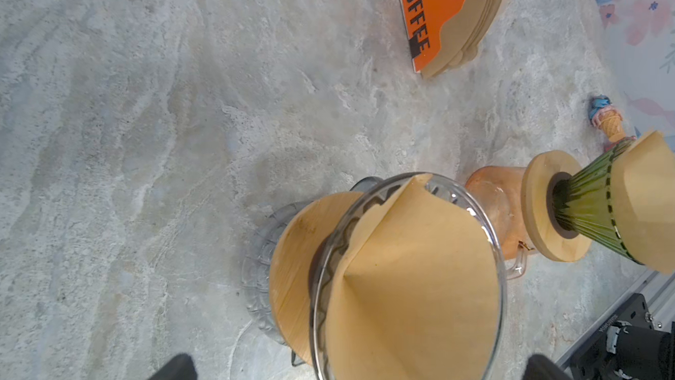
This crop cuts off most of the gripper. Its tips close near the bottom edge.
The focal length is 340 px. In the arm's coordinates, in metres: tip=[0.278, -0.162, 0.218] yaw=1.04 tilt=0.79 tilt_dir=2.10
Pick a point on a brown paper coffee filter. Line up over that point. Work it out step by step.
Brown paper coffee filter: pixel (413, 307)
Spot straight below the gripper: (315, 342)
Error right in the picture ≈ 0.063 m
Error up in the picture ≈ 0.005 m
Picture right, in the arm's axes = (cos(yaw), sin(yaw)) = (cos(1.04), sin(1.04)) = (0.506, 0.862)
Picture up, in the arm's axes = (-sin(yaw), cos(yaw)) = (-0.862, 0.506)
Move = error right × picture right + error up × picture up = 0.063 × (0.506, 0.862) + 0.005 × (-0.862, 0.506) = (0.028, 0.057) m
New position = tip + move = (0.278, -0.162) + (0.028, 0.057) = (0.306, -0.105) m
Length of the move = √(0.028² + 0.057²) = 0.064 m
Lined up already (within 0.02 m)? 0.064 ≥ 0.02, so no
